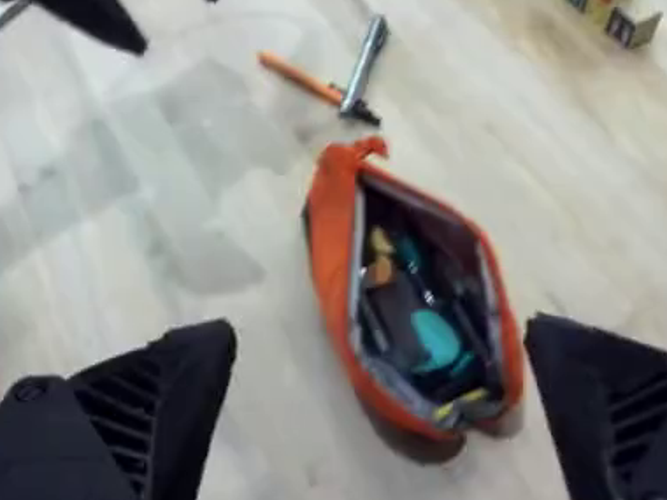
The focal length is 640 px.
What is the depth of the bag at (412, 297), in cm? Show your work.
True span: about 20.3 cm
Opposite edges: (364, 140), (455, 439)
Span in pixels = sqrt((455 - 364)^2 + (439 - 140)^2) = 313 px
Depth = focal length * true span / span in pixels = 640 * 20.3 / 313 = 41.5 cm
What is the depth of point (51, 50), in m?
0.625
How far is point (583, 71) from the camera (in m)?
0.574
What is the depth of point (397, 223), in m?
0.459
